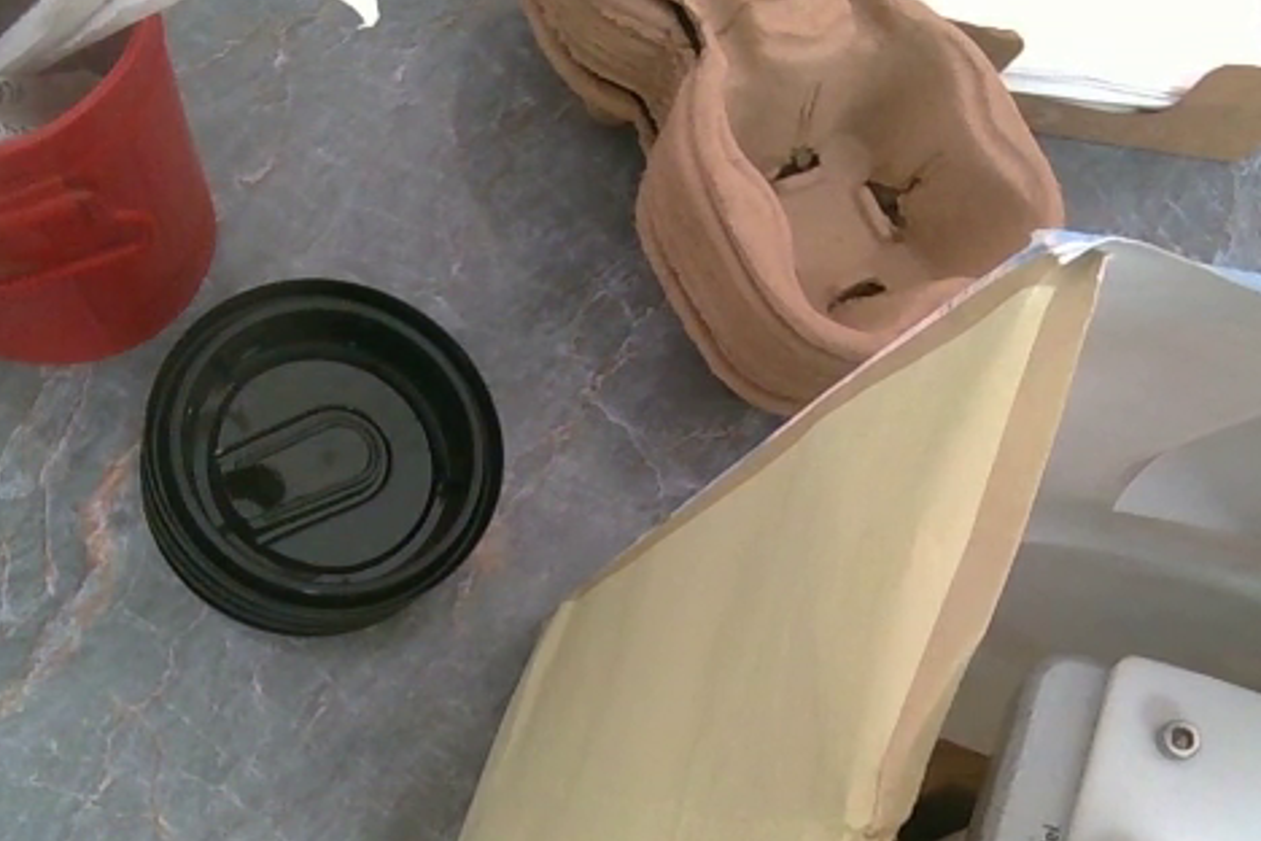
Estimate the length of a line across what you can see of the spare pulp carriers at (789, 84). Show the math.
True size ≈ 9.5 cm
Edges: (644, 160), (934, 10)
Size in pixels = √((934 − 644)² + (160 − 10)²) = 326 px
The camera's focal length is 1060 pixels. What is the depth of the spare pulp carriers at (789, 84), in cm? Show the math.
Distance = focal length × true size / size in pixels = 1060 × 9.5 / 326 = 30.9 cm
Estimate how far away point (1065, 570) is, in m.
0.196
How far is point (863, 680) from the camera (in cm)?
8.5
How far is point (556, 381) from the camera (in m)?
0.356
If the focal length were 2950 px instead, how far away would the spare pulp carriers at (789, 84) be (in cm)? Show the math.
Distance = focal length × true size / size in pixels = 2950 × 9.5 / 326 = 86.0 cm
